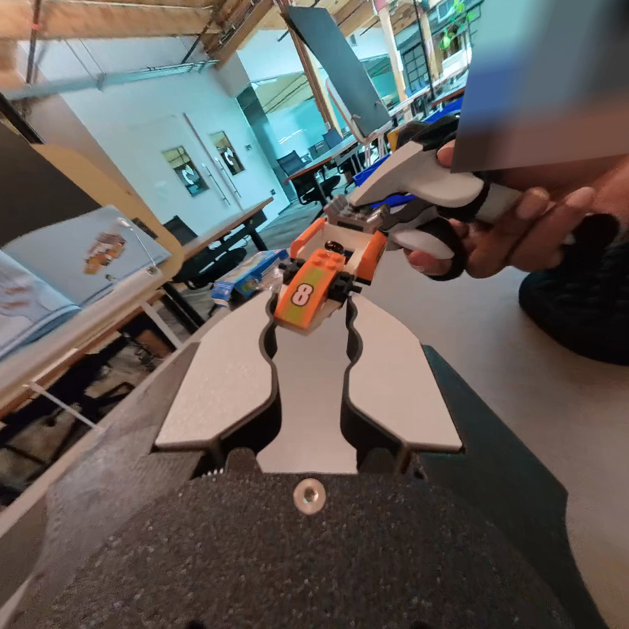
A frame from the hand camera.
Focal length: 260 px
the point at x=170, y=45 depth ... 166.1 inches
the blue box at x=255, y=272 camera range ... 24.2 inches
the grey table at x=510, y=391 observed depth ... 7.7 inches
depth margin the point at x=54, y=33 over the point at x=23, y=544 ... 103.8 inches
